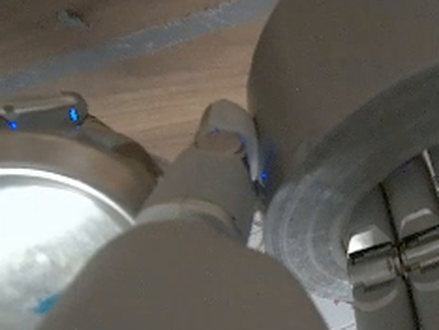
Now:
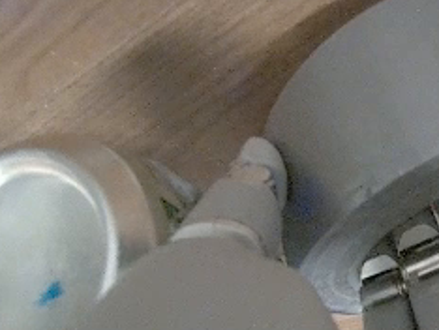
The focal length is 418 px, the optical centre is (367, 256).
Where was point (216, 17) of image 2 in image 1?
out of view
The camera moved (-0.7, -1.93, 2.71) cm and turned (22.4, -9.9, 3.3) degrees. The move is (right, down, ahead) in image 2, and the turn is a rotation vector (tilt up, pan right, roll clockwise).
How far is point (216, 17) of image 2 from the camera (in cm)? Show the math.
Same point in image 1: out of view, so can't triangulate
Estimated depth ≈ 17.0 cm
